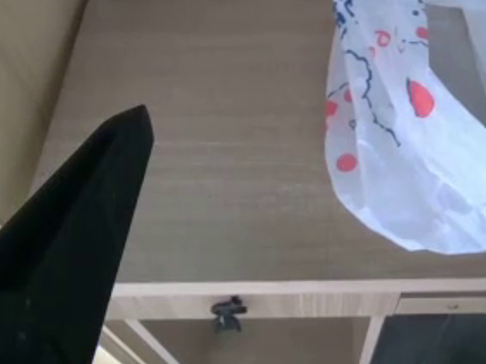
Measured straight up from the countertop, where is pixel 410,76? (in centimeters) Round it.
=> Approximately 13 centimetres.
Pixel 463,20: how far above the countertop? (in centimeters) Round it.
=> Approximately 2 centimetres.
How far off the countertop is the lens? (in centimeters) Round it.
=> Approximately 44 centimetres.
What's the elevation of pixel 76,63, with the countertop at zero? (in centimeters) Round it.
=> Approximately 0 centimetres.
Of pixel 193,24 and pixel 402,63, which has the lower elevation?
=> Pixel 193,24.
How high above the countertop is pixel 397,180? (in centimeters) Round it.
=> Approximately 5 centimetres.
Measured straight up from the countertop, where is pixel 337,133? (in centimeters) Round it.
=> Approximately 4 centimetres.
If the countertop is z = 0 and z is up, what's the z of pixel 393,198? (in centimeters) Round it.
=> Approximately 5 centimetres.
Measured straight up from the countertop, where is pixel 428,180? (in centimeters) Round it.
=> Approximately 6 centimetres.
